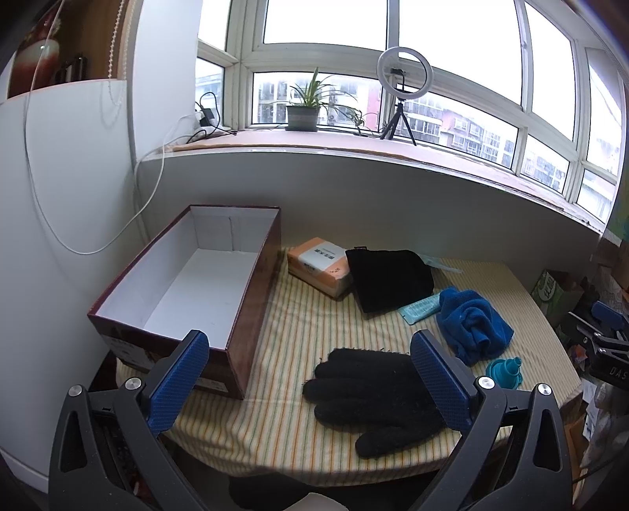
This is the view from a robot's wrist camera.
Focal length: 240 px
farther from viewpoint the surface at x=498, y=180 vs the surface at x=328, y=66: the surface at x=328, y=66
nearer to lens (the surface at x=157, y=291 / the surface at x=303, y=199): the surface at x=157, y=291
front-most of the surface at x=145, y=234, the surface at x=223, y=368: the surface at x=223, y=368
